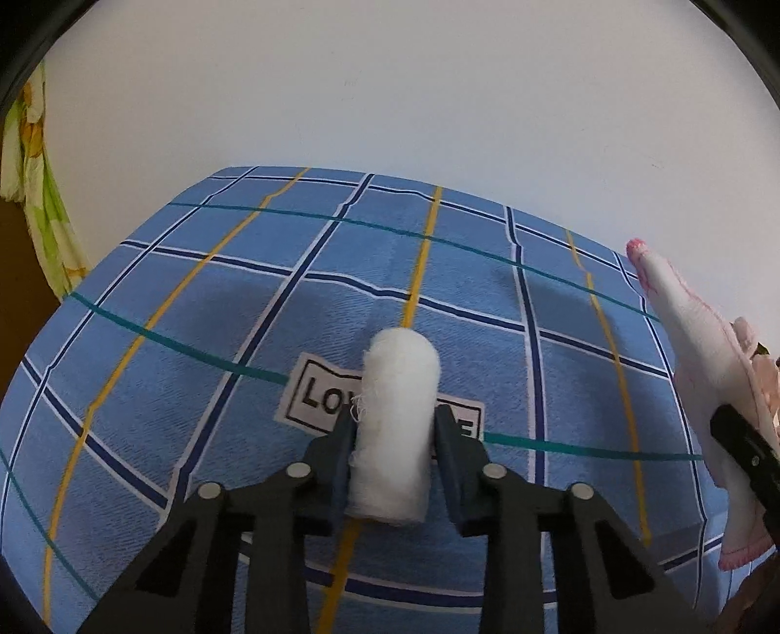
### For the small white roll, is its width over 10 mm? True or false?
true

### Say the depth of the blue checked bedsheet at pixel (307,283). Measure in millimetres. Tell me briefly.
174 mm.

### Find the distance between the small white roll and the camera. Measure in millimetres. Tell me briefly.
Roughly 105 mm.

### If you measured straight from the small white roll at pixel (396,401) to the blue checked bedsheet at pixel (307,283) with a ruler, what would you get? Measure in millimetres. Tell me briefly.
Close to 102 mm.

